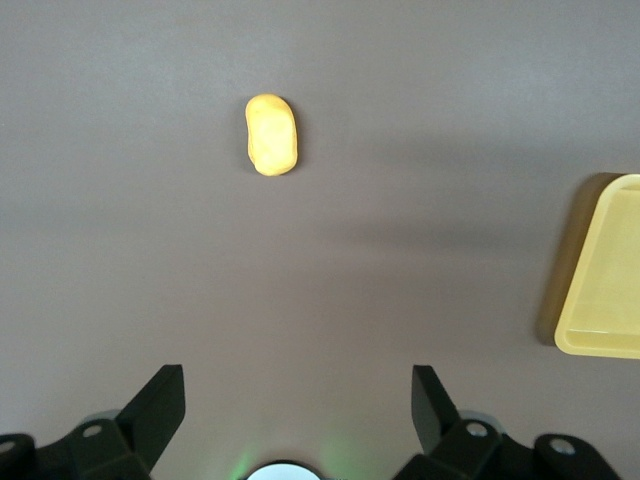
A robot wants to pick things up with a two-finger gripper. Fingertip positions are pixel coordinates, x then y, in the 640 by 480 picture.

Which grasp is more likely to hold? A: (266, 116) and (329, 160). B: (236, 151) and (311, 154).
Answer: B

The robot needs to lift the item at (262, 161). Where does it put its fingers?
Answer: [[242, 135], [307, 135]]

